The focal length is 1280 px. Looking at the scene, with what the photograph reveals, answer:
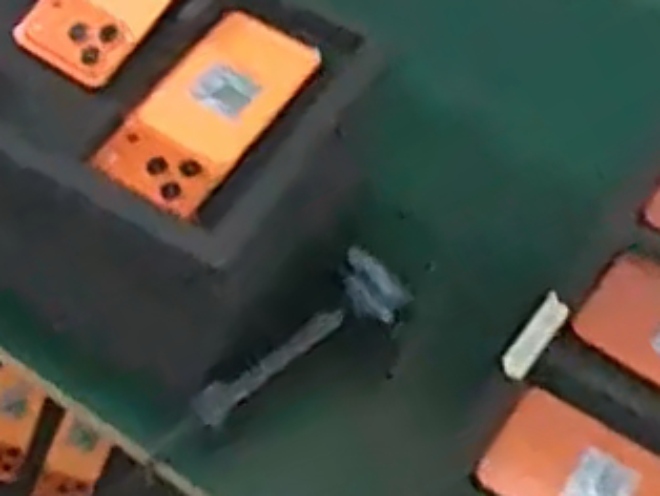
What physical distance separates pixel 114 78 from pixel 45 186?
0.11 m

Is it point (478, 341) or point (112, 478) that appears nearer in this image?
point (478, 341)

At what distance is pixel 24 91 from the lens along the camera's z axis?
0.81m

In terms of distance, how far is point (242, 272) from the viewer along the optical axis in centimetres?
91.3

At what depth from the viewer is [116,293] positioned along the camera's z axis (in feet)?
2.96

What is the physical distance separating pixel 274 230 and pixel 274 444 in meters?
0.16

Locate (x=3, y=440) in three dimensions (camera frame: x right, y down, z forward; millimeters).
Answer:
(-405, 239, 1551)

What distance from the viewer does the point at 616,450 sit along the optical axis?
0.82 metres

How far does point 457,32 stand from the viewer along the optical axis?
189.4 centimetres

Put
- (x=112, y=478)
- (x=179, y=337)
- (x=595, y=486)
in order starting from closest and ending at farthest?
(x=595, y=486)
(x=179, y=337)
(x=112, y=478)

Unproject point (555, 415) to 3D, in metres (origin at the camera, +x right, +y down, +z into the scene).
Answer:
(0.141, 0.106, 0.831)

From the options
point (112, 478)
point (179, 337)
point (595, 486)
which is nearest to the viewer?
point (595, 486)

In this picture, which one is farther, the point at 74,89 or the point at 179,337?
the point at 179,337

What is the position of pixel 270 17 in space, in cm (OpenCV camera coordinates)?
(-4.1, -15.7, 87.9)

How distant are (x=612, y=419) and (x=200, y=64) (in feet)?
1.13

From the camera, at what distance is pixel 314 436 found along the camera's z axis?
84.9 cm

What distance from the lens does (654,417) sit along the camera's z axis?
2.726 ft

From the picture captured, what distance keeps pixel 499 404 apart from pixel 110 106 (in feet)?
1.02

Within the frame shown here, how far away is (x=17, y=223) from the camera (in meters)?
0.89

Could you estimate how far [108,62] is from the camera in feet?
2.70

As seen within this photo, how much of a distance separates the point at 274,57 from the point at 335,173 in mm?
121

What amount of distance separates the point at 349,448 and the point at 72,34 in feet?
1.07
